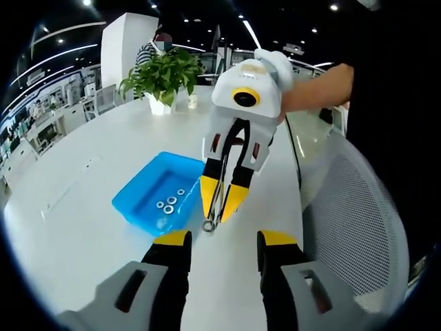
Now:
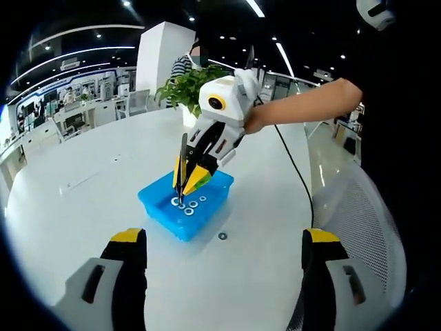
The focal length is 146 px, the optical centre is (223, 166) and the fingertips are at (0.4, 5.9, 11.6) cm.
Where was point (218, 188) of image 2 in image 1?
[194, 177]
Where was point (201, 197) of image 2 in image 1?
[179, 191]
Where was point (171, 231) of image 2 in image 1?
[154, 235]
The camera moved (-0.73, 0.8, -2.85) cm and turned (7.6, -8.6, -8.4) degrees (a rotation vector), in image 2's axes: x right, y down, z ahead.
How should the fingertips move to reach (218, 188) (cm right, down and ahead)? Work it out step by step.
Same point in image 1: (194, 177)
Lens distortion: small
With the camera's turn undone = (194, 177) rotated by (-7.6, 8.6, 8.4) degrees = (213, 194)
Parallax in y = 194 − 188 = 6 px, too small to triangulate
Depth by eye ≈ 33.9 cm
Right of the camera ≈ -1.2 cm
Down from the camera ≈ 5.3 cm
From the fingertips = (right, down, depth) − fingertips = (-1.2, 5.3, 33.9) − (0.4, 5.9, 11.6) = (-1.6, -0.6, 22.3) cm
Would the fingertips close on that exact spot? no
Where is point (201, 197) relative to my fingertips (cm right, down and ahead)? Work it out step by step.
Same point in image 1: (179, 191)
Lens distortion: small
With the camera's turn undone = (179, 191) rotated by (-7.6, 8.6, 8.4) degrees = (197, 205)
Parallax in y = 205 − 197 = 8 px, too small to triangulate
Depth by eye ≈ 31.7 cm
Right of the camera ≈ -4.9 cm
Down from the camera ≈ 7.0 cm
From the fingertips = (right, down, depth) − fingertips = (-4.9, 7.0, 31.7) − (0.4, 5.9, 11.6) = (-5.3, 1.1, 20.1) cm
Would the fingertips close on that exact spot? no
